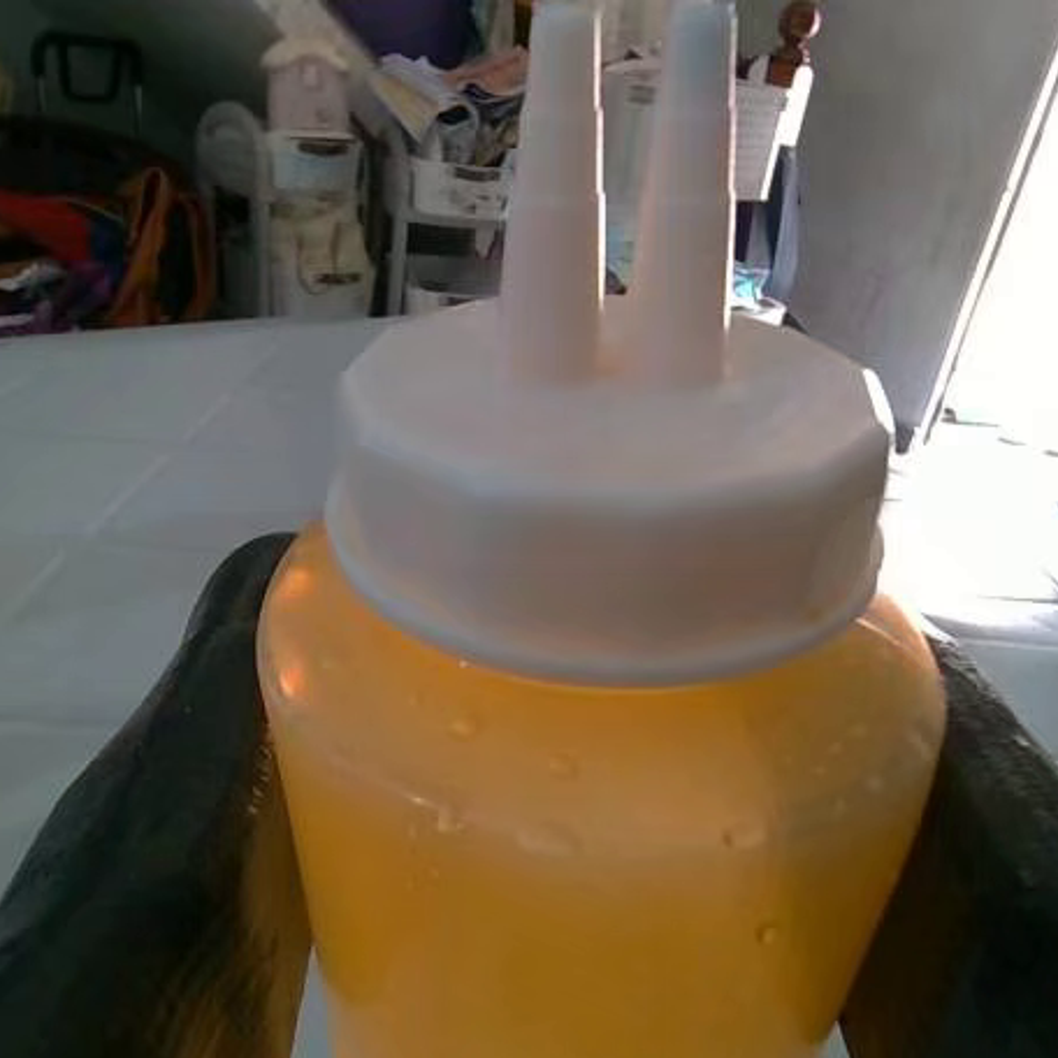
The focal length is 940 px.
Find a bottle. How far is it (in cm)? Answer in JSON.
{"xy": [509, 752], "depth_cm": 5.7}
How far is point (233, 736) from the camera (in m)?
0.062
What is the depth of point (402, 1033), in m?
0.071
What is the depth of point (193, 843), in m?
0.056
